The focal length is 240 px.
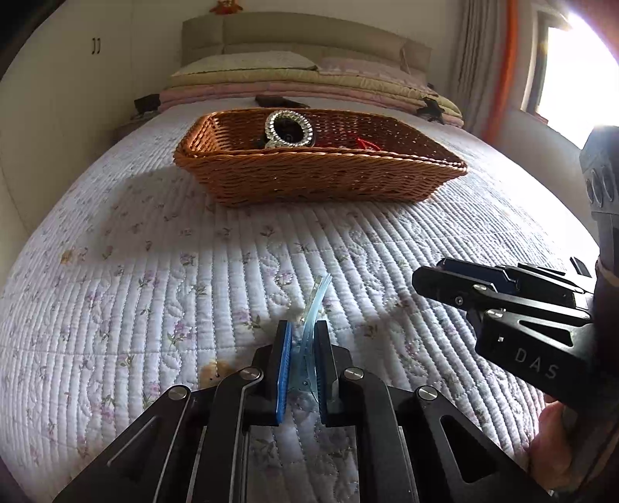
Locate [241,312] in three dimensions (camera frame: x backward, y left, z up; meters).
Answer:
(-0.135, 0.037, -0.028)

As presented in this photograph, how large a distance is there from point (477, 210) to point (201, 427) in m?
0.36

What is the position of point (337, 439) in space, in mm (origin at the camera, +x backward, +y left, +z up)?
(-90, -15, -83)

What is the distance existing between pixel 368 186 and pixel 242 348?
178mm

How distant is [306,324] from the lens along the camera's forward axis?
12.4 cm

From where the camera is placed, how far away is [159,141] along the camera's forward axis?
14.46 inches

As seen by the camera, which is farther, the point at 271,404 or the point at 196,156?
the point at 196,156

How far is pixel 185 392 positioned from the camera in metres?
0.06

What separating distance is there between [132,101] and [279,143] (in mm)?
1981

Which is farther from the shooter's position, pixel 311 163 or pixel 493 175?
pixel 493 175

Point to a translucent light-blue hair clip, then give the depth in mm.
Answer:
(311, 317), 126 mm

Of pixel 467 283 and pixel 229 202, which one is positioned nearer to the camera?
pixel 467 283

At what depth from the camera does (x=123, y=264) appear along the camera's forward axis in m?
0.15

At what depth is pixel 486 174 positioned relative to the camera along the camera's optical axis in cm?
42.1

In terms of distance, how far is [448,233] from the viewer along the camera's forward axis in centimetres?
21.2

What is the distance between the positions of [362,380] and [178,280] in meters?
0.13

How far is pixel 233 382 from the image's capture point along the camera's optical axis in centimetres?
7.1

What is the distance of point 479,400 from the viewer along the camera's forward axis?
100 mm
